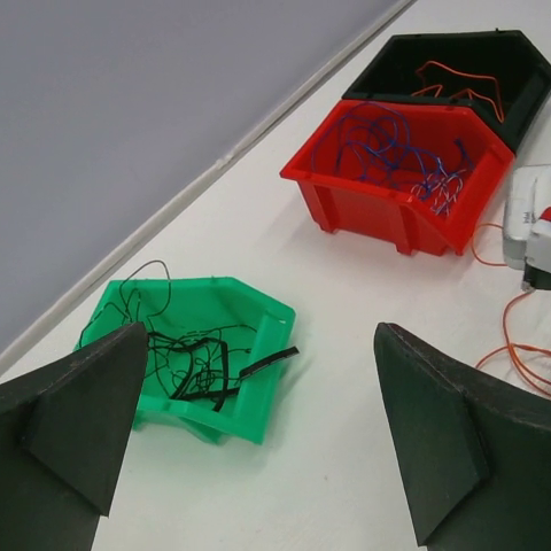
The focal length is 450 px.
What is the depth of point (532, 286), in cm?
18.2
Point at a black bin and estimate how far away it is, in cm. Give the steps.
Position in the image: (416, 69)
Endpoints: (382, 48), (545, 100)
Apparent size = √((545 − 382)² + (100 − 48)²) = 171 px
Physical size ≈ 18.0 cm
Distance from the camera = focal length × physical size / apparent size = 450 × 18.0 / 171 = 47.4 cm
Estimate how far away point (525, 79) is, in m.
0.454
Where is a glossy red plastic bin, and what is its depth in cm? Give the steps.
Position in the image: (341, 201)
Endpoints: (304, 143), (491, 196)
Apparent size = √((491 − 304)² + (196 − 143)²) = 194 px
Physical size ≈ 18.1 cm
Distance from the camera = focal length × physical size / apparent size = 450 × 18.1 / 194 = 42.0 cm
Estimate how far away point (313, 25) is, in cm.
65.7
